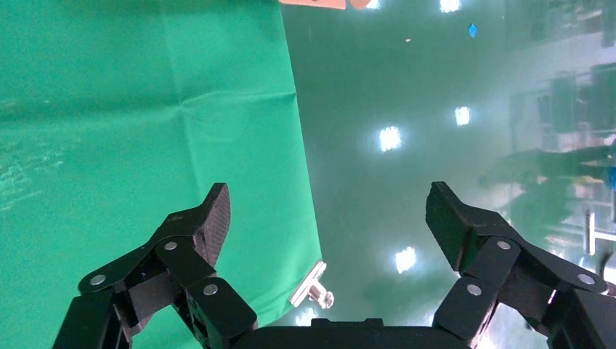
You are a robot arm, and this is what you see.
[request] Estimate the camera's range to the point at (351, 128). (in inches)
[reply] approx. 19.9 in
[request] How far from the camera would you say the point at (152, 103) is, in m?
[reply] approx. 0.347 m
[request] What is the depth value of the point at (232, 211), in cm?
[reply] approx. 40.7 cm
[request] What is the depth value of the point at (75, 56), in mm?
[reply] approx. 305 mm
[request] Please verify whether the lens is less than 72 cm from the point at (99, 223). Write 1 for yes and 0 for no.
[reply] 1
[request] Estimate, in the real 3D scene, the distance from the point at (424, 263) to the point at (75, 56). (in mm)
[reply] approx. 634 mm
